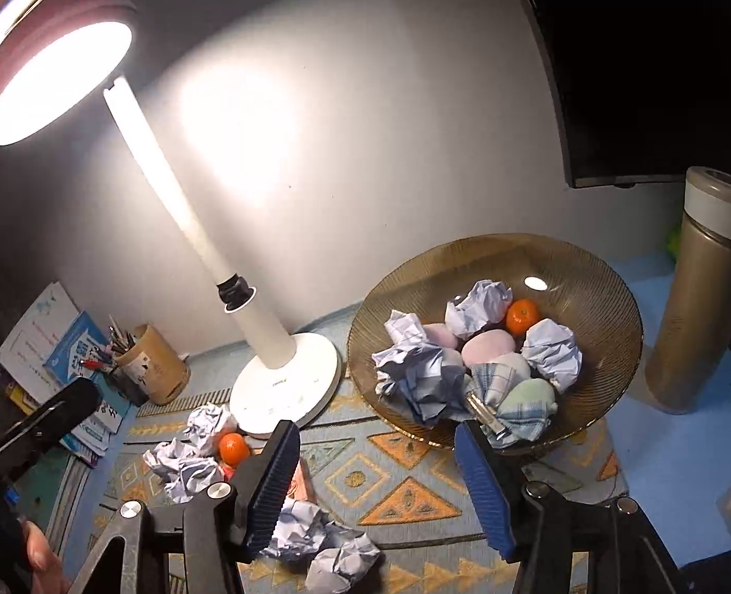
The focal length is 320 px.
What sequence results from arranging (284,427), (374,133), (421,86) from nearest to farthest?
(284,427), (421,86), (374,133)

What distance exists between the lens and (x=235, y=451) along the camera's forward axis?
0.296m

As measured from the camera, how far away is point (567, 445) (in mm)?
207

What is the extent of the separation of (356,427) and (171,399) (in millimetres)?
367

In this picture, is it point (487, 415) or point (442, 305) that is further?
point (442, 305)

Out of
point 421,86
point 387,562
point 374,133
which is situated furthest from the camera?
point 374,133

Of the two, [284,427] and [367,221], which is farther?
[367,221]

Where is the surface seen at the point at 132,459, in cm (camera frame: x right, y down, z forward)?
(-39.7, 25.2, 38.2)

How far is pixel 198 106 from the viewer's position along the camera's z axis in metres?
0.288

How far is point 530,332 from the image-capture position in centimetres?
25.9

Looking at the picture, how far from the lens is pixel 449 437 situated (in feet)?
0.694

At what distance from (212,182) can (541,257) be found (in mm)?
393

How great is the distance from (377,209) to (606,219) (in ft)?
0.977

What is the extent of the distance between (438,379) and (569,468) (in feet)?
0.442

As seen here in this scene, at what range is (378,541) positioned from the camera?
202mm

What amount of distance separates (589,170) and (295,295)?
0.377 metres

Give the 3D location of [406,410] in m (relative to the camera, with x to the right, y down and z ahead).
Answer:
(0.031, 0.086, 0.233)

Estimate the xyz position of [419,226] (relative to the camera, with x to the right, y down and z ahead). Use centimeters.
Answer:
(6.2, -8.3, 36.9)

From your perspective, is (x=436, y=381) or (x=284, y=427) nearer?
(x=284, y=427)

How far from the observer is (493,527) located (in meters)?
0.062

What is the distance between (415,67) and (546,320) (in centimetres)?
27.5

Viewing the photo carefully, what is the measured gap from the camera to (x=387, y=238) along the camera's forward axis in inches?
14.99

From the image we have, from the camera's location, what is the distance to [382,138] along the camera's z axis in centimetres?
31.3
